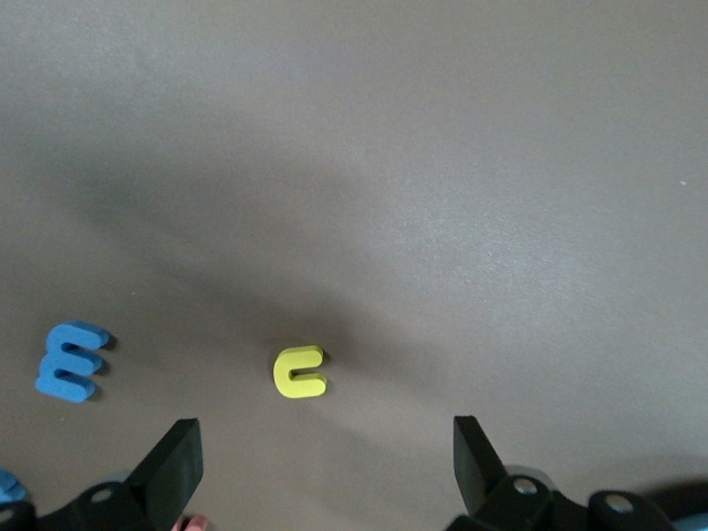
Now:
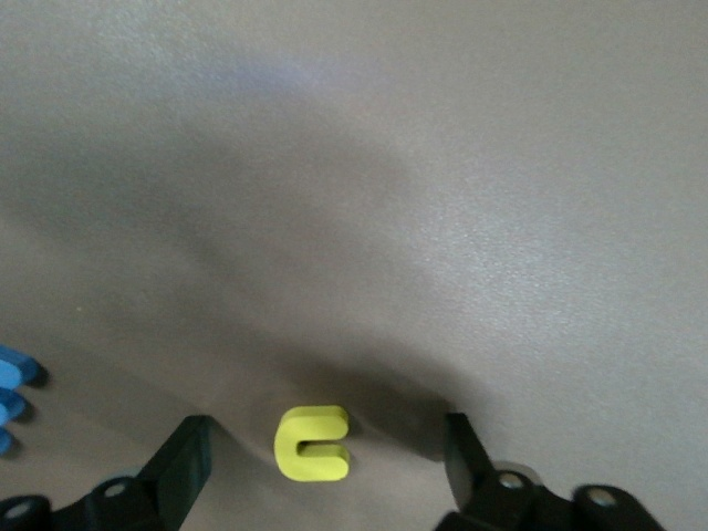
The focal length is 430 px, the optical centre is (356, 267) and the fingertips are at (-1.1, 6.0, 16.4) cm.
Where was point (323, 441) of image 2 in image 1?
[307, 369]
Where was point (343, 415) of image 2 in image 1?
[319, 351]
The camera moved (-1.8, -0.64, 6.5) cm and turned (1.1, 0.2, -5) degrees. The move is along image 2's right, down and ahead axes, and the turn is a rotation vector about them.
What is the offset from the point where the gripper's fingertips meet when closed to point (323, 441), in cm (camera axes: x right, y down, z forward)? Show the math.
In image 1: (307, 369)
Lens distortion: small
Without the rotation = (307, 369) rotated by (-1.1, -0.2, 5) degrees = (296, 373)
Parallax in y = 373 - 441 = -68 px
Pixels from centre = 373 - 267 = 106 px
Depth = (focal length × move down - pixels from centre × move ahead) / parallax = (430 × (-0.64) - 106 × 6.5) / (-68) = (-275.2 - 689) / (-68) = -964.2 / (-68) = 14.2 cm
Right of the camera = (x - centre x) × depth / focal length = (323 - 356) × 14.2 / 430 = -1.1 cm
Down from the camera = (y - centre y) × depth / focal length = (441 - 267) × 14.2 / 430 = 5.7 cm
From the fingertips = (right, down, depth) - fingertips = (-1.1, 5.7, 14.2) - (-1.1, 6.0, 16.4) = (0.0, -0.3, -2.2) cm
Would closing now pinch that exact spot? yes
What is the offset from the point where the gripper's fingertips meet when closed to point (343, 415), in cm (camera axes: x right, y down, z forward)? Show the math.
In image 1: (319, 351)
Lens distortion: small
Without the rotation = (319, 351) rotated by (-1.1, -0.2, 5) degrees = (310, 356)
Parallax in y = 356 - 415 = -59 px
Pixels from centre = 356 - 267 = 89 px
Depth = (focal length × move down - pixels from centre × move ahead) / parallax = (430 × (-0.64) - 89 × 6.5) / (-59) = (-275.2 - 578.5) / (-59) = -853.7 / (-59) = 14.5 cm
Right of the camera = (x - centre x) × depth / focal length = (343 - 356) × 14.5 / 430 = -0.4 cm
Down from the camera = (y - centre y) × depth / focal length = (415 - 267) × 14.5 / 430 = 5.0 cm
From the fingertips = (right, down, depth) - fingertips = (-0.4, 5.0, 14.5) - (-1.1, 6.0, 16.4) = (0.7, -1.0, -1.9) cm
Would closing now pinch that exact spot? maybe
